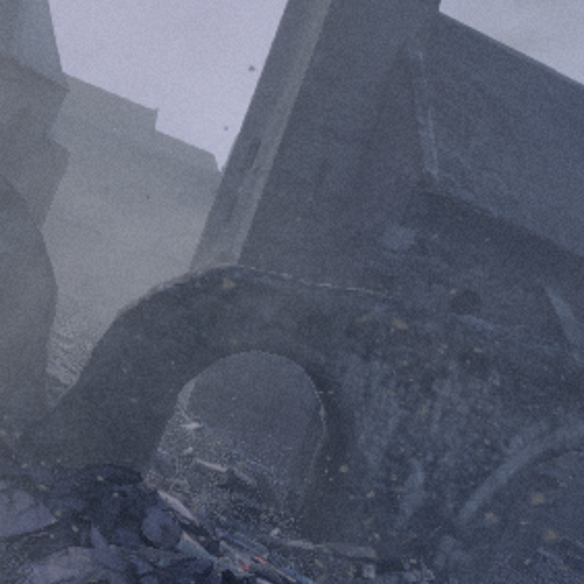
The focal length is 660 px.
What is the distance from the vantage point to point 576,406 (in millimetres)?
13083

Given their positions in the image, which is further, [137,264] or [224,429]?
[137,264]

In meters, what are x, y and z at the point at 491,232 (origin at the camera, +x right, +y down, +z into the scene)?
(4.58, -1.55, 17.10)

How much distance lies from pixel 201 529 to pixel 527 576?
24.6ft

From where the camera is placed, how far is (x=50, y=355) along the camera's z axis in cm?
1672

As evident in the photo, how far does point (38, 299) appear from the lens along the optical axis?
1047cm

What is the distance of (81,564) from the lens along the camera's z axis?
24.6 feet

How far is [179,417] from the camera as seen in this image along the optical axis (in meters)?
15.1

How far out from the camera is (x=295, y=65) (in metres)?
17.7

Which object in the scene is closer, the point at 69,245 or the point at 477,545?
the point at 477,545

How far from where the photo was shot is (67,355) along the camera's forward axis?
16887 millimetres

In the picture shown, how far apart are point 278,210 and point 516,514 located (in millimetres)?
8479

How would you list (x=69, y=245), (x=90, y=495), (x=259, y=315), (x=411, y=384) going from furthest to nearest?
(x=69, y=245) → (x=411, y=384) → (x=259, y=315) → (x=90, y=495)

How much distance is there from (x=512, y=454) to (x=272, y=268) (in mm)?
6966

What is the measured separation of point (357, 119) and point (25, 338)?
430 inches

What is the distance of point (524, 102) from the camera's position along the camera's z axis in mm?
20447

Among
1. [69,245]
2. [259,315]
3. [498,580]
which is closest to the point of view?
[259,315]

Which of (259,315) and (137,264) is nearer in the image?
(259,315)

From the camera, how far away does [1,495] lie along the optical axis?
8.33m

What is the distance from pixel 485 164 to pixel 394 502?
9202mm

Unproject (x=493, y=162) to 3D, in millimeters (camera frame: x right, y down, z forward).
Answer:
(4957, -3411, 17915)

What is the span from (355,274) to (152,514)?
9.14 meters

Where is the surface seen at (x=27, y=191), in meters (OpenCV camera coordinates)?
(-8.95, -3.36, 21.13)
